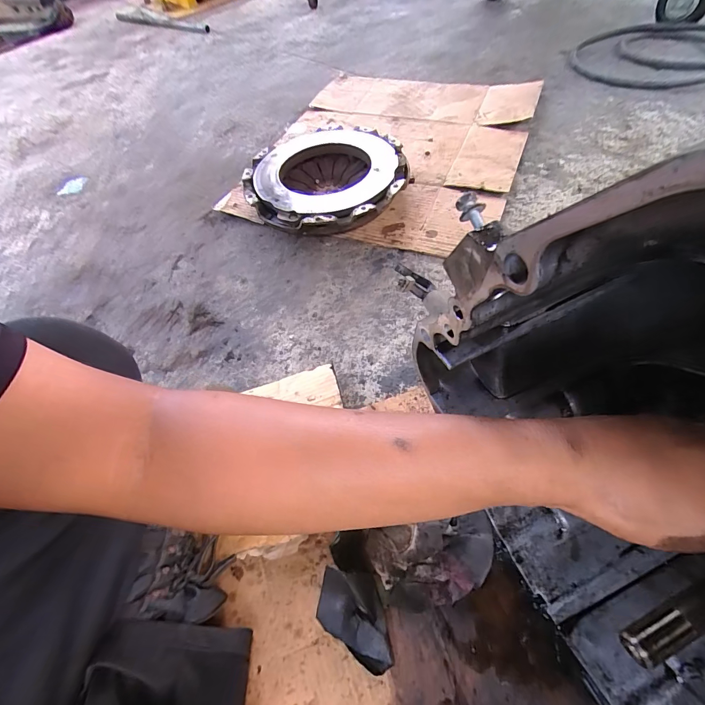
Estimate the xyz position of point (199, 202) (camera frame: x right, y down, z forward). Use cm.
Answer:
(-33.1, -32.5, 76.0)

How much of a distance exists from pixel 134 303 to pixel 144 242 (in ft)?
0.536

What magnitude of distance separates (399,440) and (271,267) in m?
0.505

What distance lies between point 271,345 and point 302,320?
6.3 centimetres

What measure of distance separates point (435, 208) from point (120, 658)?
723 millimetres

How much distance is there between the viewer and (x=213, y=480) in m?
0.202

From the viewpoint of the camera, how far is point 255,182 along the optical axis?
0.671 m

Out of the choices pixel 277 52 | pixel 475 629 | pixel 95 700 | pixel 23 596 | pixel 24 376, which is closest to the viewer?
pixel 24 376

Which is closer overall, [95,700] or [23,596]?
[23,596]

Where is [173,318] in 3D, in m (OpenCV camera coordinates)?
(-0.296, -0.056, 0.581)

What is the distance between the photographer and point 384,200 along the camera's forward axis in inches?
24.06

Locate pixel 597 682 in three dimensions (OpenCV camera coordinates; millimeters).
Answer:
(200, 269, 283)

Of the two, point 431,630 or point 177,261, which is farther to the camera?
point 177,261

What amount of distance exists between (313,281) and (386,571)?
0.433 metres

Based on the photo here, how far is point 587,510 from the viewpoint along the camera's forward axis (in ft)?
0.545

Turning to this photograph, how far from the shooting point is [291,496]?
19.8 cm

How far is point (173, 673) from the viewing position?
282 millimetres

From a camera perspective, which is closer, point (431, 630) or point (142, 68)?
point (431, 630)

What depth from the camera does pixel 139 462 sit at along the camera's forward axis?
211 millimetres

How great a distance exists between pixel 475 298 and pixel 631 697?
0.345m

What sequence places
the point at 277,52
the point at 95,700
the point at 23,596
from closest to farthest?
the point at 23,596, the point at 95,700, the point at 277,52

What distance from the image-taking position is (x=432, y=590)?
1.095 ft

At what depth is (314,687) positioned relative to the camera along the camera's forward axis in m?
0.314
